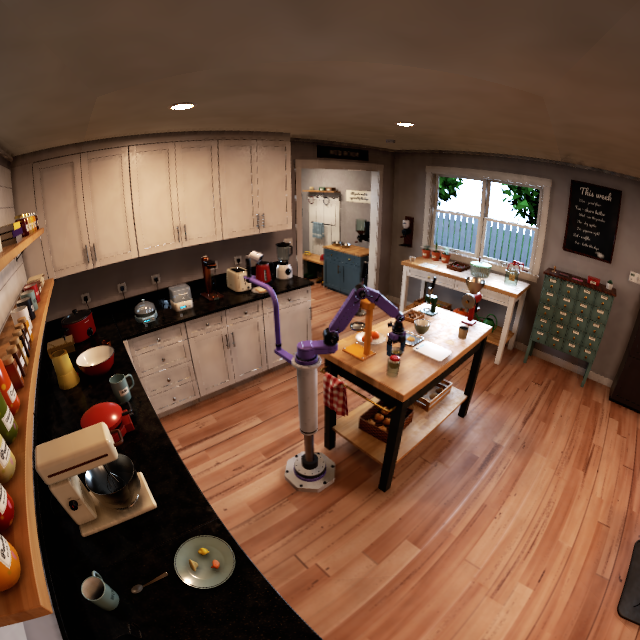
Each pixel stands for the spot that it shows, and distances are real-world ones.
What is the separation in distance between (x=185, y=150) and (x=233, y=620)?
9.665ft

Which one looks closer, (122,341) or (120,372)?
(120,372)

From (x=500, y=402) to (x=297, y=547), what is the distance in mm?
2333

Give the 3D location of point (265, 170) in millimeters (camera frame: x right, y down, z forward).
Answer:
(-517, -1419, 2886)

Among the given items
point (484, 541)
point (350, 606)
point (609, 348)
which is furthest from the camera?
point (609, 348)

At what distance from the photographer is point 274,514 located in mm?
1885

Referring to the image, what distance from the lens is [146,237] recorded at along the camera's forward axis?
237.6 cm

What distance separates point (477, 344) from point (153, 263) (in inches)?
113.45

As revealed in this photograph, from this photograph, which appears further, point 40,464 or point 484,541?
point 484,541

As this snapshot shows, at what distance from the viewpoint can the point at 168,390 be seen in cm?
260.6

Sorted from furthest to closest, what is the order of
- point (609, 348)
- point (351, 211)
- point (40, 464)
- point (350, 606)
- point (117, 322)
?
point (351, 211)
point (609, 348)
point (117, 322)
point (350, 606)
point (40, 464)

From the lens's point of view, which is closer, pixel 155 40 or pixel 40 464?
pixel 155 40

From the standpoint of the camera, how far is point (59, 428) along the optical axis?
1.25 metres

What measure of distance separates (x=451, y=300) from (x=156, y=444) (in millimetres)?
4189

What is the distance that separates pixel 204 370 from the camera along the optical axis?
2810 millimetres

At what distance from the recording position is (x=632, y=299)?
2.47 metres

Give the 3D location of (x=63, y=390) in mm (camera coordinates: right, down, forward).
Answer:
(-1549, 426, 1542)

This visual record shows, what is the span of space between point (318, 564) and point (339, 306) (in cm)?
394.9

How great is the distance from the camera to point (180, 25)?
581 mm

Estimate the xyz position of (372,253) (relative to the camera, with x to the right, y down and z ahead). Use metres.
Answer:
(0.789, -0.999, 4.849)

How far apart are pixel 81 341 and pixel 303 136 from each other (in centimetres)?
292.5

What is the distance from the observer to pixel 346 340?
219.7 cm

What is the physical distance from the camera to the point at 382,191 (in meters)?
4.46
